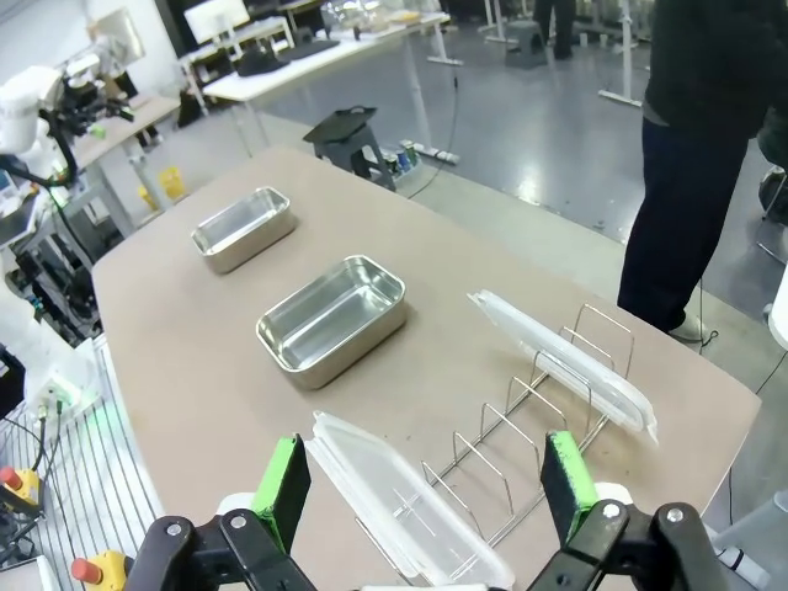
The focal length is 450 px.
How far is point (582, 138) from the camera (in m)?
2.52
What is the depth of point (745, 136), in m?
0.59
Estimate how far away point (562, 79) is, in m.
3.25
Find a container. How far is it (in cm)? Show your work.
Position in the image: (315, 333)
Edges: (277, 362), (394, 276)
Size in pixels = √((394 - 277)² + (362 - 276)²) = 145 px
Real size ≈ 19.4 cm
Depth = focal length · real size / size in pixels = 450 · 19.4 / 145 = 60.2 cm
